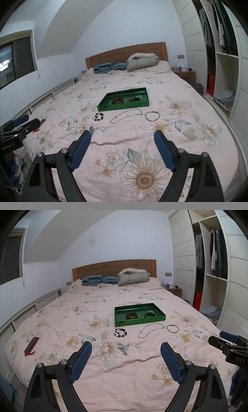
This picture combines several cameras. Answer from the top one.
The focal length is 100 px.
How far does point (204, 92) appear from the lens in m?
1.117

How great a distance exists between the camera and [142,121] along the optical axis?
39.6cm

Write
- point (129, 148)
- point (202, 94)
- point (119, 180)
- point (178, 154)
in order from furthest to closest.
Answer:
1. point (202, 94)
2. point (129, 148)
3. point (119, 180)
4. point (178, 154)

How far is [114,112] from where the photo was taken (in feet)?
1.671

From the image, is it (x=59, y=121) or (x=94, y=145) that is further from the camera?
(x=59, y=121)

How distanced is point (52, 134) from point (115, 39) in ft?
6.685

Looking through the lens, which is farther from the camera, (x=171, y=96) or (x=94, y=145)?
(x=171, y=96)

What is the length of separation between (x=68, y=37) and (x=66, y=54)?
1.742 feet

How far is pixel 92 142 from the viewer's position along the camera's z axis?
34.6 cm

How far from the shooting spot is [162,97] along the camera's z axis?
53.4cm

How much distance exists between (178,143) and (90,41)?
243.9 cm

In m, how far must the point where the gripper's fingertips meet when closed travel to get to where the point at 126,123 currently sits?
0.285

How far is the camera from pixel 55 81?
1686 mm

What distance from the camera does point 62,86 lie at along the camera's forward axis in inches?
73.28

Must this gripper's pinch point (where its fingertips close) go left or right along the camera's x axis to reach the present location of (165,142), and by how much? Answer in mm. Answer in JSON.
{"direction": "right", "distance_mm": 41}

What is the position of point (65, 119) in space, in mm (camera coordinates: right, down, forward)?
(-378, 99, 537)

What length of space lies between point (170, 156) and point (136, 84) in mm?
833

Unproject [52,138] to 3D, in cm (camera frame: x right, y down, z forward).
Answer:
(-37.8, 18.0, 38.5)

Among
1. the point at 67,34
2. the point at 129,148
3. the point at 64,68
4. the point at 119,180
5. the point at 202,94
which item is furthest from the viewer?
the point at 64,68

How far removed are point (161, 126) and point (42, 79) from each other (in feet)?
6.906

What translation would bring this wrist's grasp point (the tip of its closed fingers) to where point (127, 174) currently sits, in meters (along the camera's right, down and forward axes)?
(0.013, 0.156, 0.083)

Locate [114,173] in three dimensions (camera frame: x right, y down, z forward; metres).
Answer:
(-0.025, 0.199, 0.222)

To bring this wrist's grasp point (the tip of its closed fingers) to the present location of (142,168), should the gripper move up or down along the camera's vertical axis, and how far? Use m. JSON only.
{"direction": "down", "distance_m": 0.140}

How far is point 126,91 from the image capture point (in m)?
0.698

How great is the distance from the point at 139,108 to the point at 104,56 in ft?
6.096

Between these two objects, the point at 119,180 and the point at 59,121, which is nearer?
the point at 119,180

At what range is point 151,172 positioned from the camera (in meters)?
0.201
